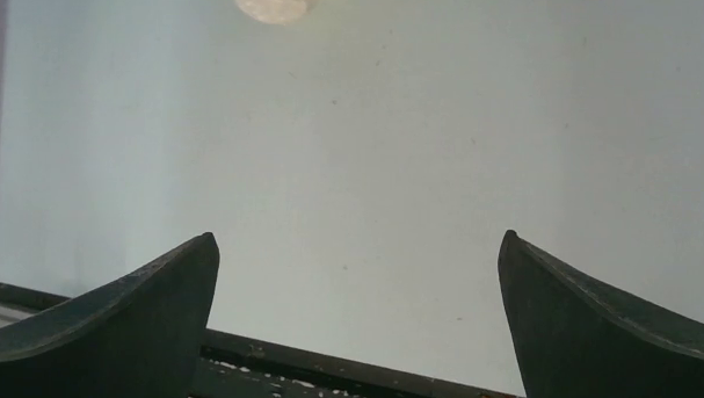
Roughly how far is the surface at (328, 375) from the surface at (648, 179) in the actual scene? about 331 millimetres
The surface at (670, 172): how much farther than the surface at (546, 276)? about 250 millimetres
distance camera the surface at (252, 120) about 540 millimetres
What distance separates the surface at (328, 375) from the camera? about 490 millimetres
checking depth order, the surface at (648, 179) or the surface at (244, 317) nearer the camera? the surface at (648, 179)
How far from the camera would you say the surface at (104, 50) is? about 652 millimetres
